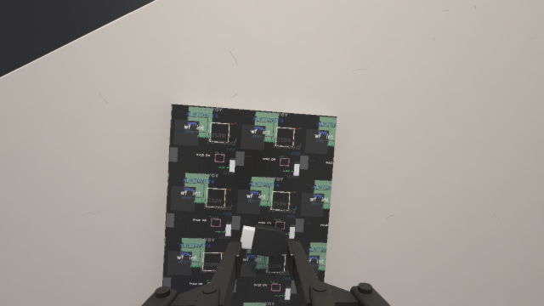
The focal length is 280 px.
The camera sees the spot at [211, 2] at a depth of 26.1 cm.
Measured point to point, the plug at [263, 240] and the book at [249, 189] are 4.7 cm apart.
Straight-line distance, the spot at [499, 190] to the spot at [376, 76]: 18.1 cm.
